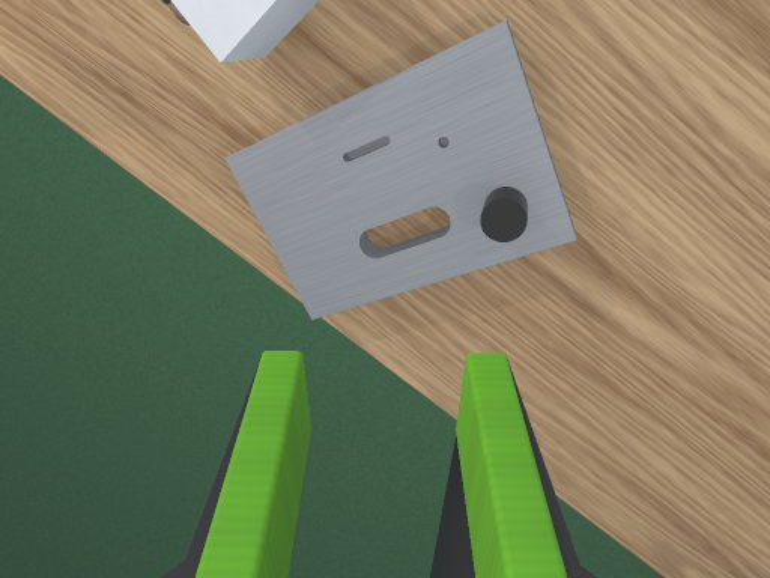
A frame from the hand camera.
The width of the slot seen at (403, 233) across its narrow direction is 2 centimetres.
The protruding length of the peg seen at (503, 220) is 2 centimetres.
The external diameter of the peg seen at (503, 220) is 2 centimetres.
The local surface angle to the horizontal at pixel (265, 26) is 90 degrees.
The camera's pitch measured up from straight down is 30 degrees.
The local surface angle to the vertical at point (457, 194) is 90 degrees.
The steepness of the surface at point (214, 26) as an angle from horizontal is 0 degrees.
